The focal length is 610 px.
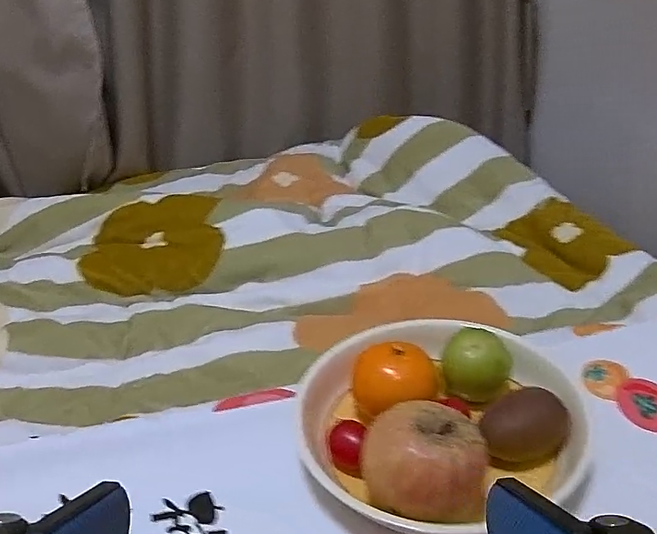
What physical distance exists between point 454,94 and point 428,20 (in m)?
0.209

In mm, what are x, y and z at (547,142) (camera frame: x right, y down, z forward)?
(554, -327, 1469)

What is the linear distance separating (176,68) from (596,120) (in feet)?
3.080

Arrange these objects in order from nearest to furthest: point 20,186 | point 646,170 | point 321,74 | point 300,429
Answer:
point 300,429 < point 646,170 < point 20,186 < point 321,74

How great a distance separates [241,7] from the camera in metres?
1.280

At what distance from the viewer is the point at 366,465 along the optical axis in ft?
1.070

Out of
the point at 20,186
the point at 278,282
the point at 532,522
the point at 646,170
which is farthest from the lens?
the point at 20,186

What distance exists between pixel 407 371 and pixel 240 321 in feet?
1.574

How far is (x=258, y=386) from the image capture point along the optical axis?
0.727 m

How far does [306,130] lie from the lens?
4.786 ft

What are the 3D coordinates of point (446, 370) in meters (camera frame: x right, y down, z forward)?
(0.083, 0.071, 0.418)

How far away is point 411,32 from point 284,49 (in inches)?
12.71

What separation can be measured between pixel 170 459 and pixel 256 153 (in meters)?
1.126

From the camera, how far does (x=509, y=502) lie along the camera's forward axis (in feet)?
0.390

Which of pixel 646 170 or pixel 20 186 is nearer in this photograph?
pixel 646 170

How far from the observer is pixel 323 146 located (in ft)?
4.614

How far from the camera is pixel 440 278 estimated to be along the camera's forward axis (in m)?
0.889

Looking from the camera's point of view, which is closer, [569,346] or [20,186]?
[569,346]

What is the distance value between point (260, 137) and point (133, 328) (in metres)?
0.718

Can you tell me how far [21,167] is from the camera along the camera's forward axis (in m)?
1.208

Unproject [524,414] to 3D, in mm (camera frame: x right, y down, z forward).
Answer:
(126, 91, 367)

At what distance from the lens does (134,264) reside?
97.6 centimetres

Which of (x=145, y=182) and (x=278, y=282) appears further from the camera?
(x=145, y=182)
